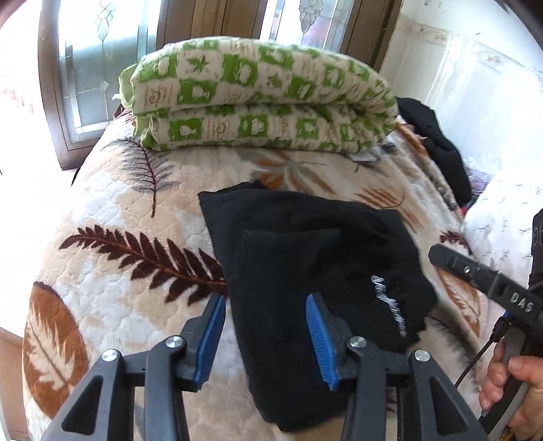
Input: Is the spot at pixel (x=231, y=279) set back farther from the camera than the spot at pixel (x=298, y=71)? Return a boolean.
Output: false
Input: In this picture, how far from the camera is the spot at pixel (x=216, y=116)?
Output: ~0.274 m
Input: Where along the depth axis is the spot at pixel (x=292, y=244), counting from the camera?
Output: ~0.171 m
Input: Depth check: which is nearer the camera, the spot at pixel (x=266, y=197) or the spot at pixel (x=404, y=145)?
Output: the spot at pixel (x=266, y=197)
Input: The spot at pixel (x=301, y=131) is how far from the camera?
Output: ~0.337 m
